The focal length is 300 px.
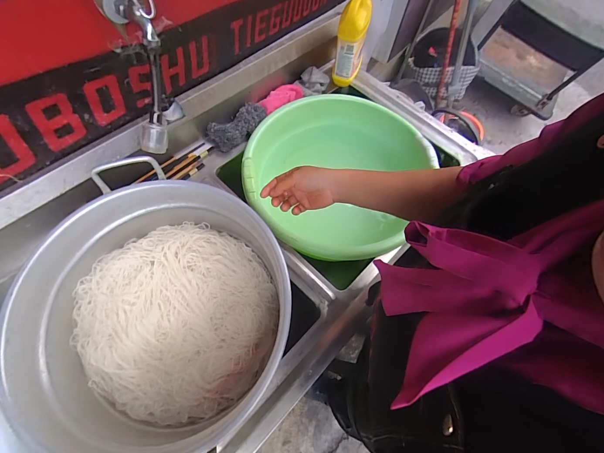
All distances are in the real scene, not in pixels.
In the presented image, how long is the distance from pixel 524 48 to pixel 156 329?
281.4 centimetres

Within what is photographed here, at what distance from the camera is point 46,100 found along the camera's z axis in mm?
496

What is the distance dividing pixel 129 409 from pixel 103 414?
4.1cm

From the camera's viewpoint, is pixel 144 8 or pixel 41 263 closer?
pixel 144 8

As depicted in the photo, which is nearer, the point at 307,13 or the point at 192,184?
the point at 192,184

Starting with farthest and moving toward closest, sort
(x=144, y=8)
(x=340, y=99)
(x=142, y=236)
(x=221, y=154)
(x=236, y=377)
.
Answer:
1. (x=340, y=99)
2. (x=221, y=154)
3. (x=142, y=236)
4. (x=236, y=377)
5. (x=144, y=8)

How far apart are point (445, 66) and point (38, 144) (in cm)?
175.4

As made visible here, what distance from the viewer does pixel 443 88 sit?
172.2 cm

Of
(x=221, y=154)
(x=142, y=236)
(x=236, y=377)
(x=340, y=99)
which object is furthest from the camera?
(x=340, y=99)

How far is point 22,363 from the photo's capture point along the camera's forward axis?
1.562 ft

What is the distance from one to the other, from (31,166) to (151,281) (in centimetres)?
29.2

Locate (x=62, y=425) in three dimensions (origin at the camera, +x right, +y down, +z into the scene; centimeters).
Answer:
(-36.7, 30.5, 46.5)

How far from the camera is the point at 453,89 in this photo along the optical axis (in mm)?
1424

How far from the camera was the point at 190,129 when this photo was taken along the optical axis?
0.766 meters

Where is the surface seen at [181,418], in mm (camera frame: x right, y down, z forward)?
(-227, 362, 575)

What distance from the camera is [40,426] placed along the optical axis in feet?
1.469

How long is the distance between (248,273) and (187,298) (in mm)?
134

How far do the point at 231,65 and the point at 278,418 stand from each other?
0.749 metres

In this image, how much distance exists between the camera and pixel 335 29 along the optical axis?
36.40 inches

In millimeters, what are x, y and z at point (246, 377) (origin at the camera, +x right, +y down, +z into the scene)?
(-109, 298, 601)

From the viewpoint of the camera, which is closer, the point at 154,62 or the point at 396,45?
the point at 154,62

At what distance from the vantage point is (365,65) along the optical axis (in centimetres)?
147.0

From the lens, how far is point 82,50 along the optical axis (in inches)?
18.66
